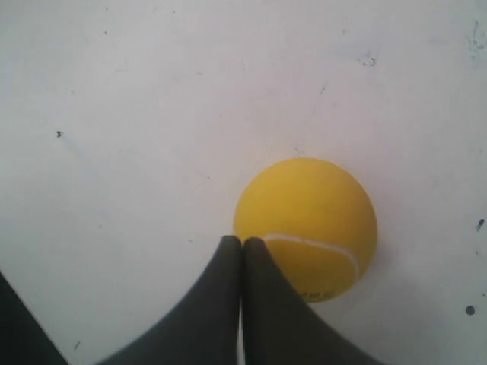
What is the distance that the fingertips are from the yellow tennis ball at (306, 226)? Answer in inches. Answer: 1.0 in
